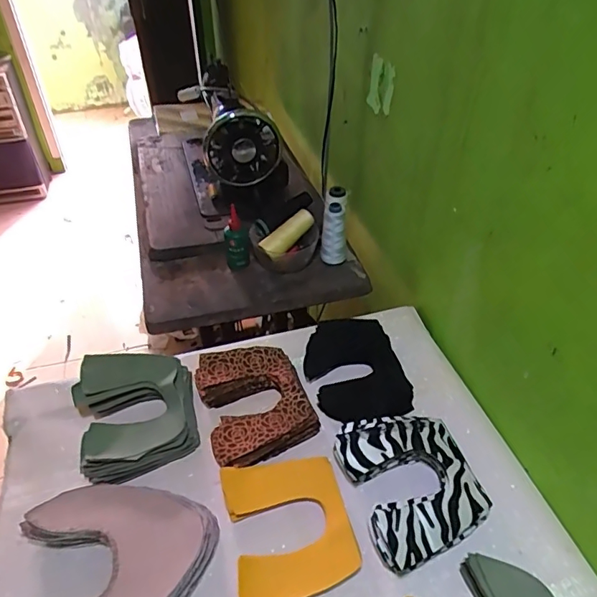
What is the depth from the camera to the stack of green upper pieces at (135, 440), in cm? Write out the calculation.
Edge pixels: (124, 353), (124, 482)
Physical span across the view ≈ 16.3 cm
Span in pixels = 482 − 353 = 129 px
Focal length ≈ 500 px
Depth = focal length × physical span / span in pixels = 500 × 16.3 / 129 = 63.2 cm
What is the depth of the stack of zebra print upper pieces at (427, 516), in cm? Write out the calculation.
Edge pixels: (349, 422), (428, 560)
Physical span across the view ≈ 17.8 cm
Span in pixels = √((428 − 349)² + (560 − 422)²) = 159 px
Depth = focal length × physical span / span in pixels = 500 × 17.8 / 159 = 56.0 cm
